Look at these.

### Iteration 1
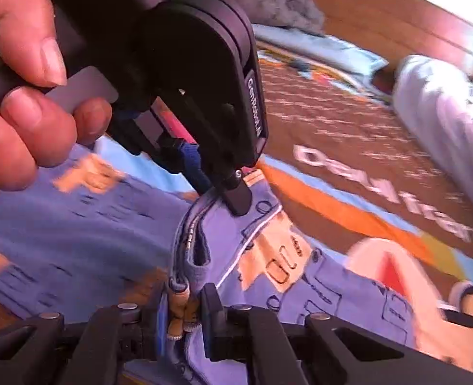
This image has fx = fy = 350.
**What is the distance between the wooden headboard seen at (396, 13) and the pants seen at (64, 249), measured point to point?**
189.1 cm

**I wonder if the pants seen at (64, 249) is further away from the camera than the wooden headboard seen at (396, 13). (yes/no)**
no

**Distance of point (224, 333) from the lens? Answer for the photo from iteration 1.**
9.4 cm

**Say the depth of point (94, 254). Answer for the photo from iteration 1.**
22.1 cm


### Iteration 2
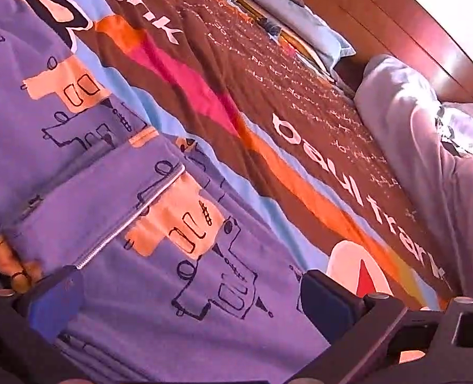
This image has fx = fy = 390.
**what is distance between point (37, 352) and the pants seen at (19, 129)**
14.4 cm

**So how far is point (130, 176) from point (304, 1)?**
172.9 cm

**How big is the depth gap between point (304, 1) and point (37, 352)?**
158.4 cm

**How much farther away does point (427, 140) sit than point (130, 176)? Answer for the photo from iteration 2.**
68.5 cm

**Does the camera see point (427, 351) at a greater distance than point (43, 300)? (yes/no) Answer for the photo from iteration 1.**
yes

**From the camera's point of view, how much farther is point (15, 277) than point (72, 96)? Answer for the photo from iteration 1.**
5.0 cm

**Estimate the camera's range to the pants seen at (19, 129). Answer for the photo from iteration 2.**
17.2 cm

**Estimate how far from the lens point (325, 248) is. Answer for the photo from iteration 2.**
36.9 cm

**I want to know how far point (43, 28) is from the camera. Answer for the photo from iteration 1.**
9.6 cm

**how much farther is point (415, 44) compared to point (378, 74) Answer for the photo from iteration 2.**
33.1 cm

